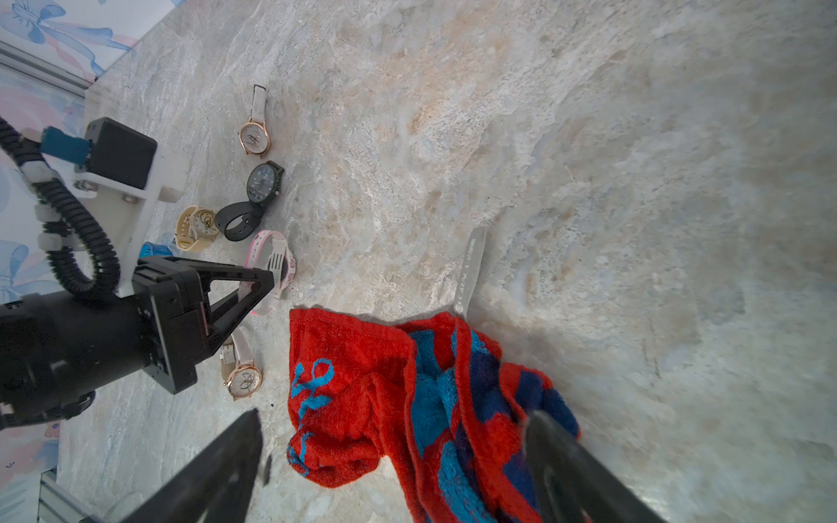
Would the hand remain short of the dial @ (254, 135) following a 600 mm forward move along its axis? nope
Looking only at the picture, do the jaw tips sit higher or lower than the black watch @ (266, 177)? In the picture, the jaw tips appear lower than the black watch @ (266, 177).
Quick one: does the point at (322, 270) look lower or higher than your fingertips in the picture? The point at (322, 270) is higher in the picture.
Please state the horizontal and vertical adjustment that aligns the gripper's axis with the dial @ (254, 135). Shift 15.4 cm to the left and 6.1 cm up.
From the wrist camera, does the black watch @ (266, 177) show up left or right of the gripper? It's left for the black watch @ (266, 177).
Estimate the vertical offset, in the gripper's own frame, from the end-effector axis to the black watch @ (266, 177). It's 2.6 cm up.
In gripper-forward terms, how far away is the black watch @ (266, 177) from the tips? 24.1 cm or so.
